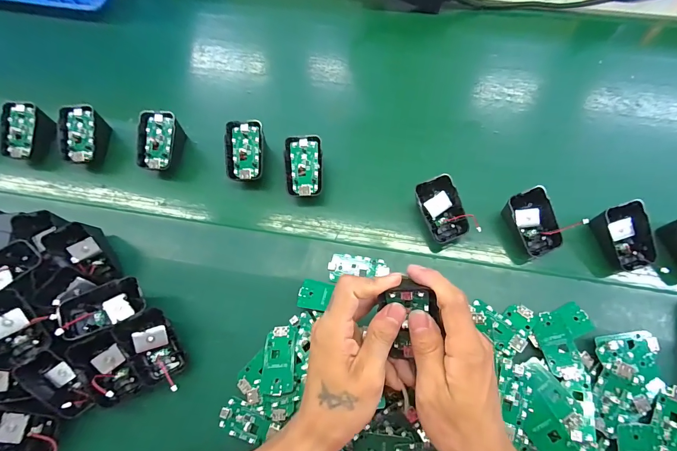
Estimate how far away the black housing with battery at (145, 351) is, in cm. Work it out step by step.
Edge pixels: (136, 315), (174, 383)
Real span ≈ 7.7 cm
Apparent span = √((174 − 136)² + (383 − 315)²) = 78 px
Focal length ≈ 330 px
Depth = focal length × real span / apparent span = 330 × 7.7 / 78 = 32.6 cm
